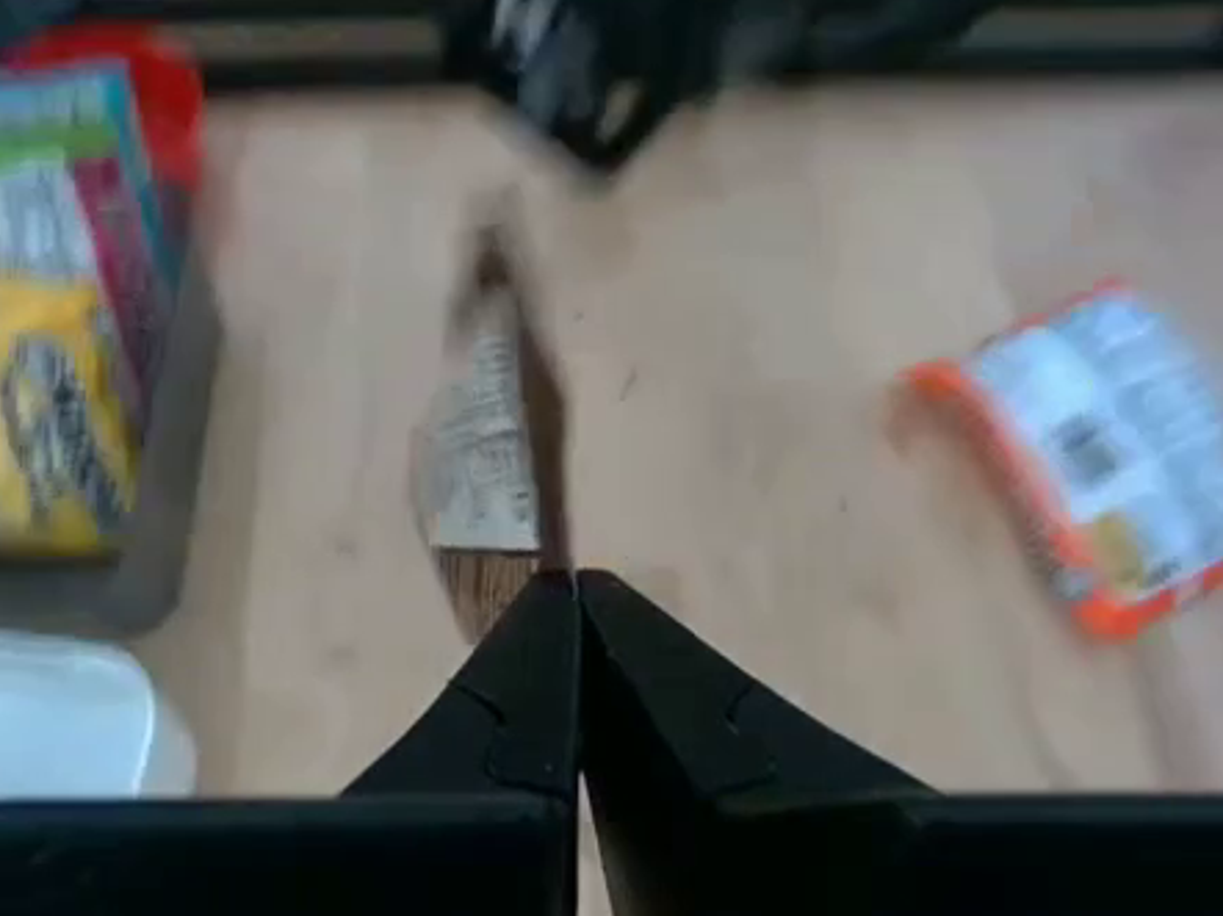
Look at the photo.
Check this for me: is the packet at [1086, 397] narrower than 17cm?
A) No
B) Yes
B)
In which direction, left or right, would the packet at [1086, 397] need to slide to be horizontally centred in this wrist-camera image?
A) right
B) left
B)
